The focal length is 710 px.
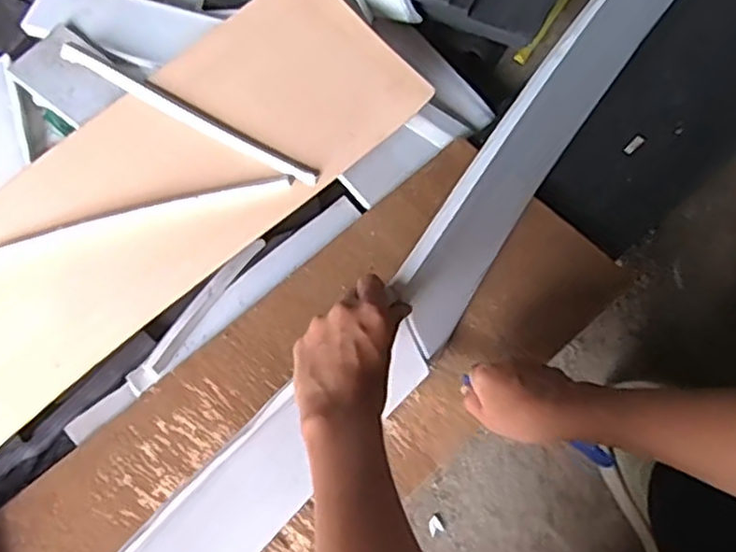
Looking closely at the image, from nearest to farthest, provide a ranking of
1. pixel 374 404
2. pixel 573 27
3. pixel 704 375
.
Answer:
1. pixel 374 404
2. pixel 573 27
3. pixel 704 375

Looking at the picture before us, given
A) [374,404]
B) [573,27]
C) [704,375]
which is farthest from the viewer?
[704,375]

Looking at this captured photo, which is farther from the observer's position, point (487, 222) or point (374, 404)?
point (487, 222)

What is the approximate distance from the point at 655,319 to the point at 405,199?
277mm

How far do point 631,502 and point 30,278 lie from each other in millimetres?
553

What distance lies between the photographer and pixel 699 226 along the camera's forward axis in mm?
736

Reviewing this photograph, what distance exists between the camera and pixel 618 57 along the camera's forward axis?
0.73m

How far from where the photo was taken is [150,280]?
63.5cm

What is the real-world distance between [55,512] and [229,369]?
18.3 cm

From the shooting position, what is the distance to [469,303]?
629mm

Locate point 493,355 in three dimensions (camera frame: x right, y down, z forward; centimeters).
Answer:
(11.2, 7.1, 63.4)

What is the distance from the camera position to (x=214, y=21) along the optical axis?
732 millimetres

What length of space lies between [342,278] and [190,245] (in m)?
0.14

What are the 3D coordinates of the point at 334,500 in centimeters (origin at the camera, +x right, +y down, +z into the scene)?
(-1.6, 10.6, 33.8)

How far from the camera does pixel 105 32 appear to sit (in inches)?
29.00

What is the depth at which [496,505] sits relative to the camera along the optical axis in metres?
0.65

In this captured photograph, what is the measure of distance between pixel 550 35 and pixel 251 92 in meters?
0.39

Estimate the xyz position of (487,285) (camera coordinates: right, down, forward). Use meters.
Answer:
(0.107, 0.008, 0.637)

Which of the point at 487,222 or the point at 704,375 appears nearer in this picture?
the point at 487,222

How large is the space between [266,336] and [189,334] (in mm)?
77

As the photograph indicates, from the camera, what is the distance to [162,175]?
2.183 ft

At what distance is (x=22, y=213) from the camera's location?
65.6cm

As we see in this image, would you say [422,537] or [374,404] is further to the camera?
[422,537]
